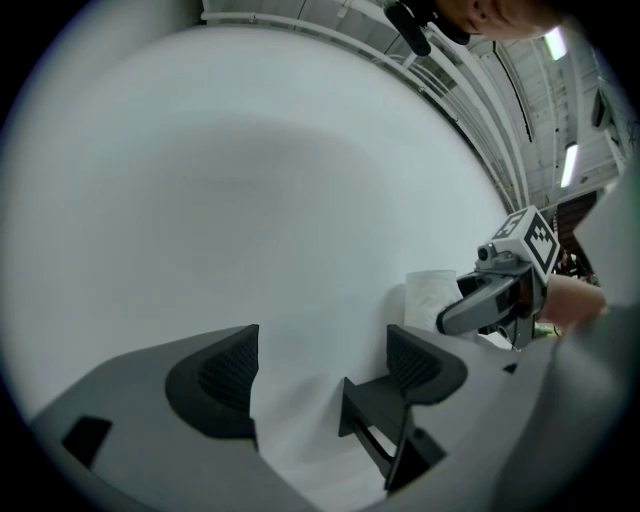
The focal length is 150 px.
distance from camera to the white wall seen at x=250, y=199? 0.131 m
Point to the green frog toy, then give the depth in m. This image doesn't seem to have a green frog toy in it.
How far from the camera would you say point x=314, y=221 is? 0.152 m
